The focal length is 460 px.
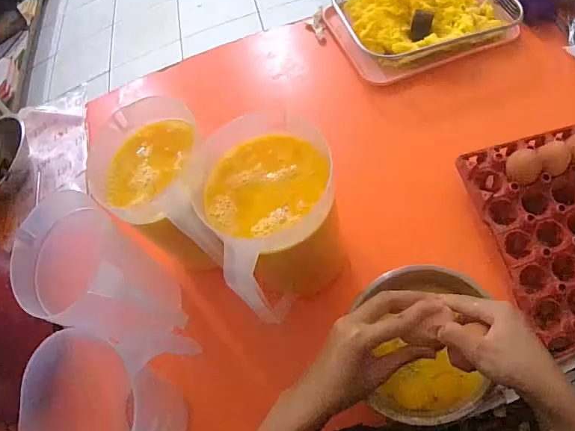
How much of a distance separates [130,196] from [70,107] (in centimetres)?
46.1

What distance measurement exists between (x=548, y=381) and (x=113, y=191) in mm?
450

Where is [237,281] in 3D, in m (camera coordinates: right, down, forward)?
(-0.043, 0.055, 0.386)

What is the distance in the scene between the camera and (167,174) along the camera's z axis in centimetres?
47.4

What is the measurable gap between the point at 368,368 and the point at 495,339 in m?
0.115

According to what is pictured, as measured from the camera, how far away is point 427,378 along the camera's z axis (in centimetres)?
47.9

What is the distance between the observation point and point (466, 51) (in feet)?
2.255

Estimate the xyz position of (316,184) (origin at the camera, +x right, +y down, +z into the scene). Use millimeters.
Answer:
(27, -29, 430)

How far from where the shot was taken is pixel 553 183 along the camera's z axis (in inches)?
20.57

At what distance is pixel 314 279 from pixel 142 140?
25.7 cm

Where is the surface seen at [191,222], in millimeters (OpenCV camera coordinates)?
(-88, 6, 416)

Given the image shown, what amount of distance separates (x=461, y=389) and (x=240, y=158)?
13.55 inches

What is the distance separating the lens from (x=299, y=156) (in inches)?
17.46

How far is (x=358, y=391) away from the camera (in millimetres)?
389

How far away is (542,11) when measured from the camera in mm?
701

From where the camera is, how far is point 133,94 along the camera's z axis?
108.2 centimetres

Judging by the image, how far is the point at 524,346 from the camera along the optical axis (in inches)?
13.27
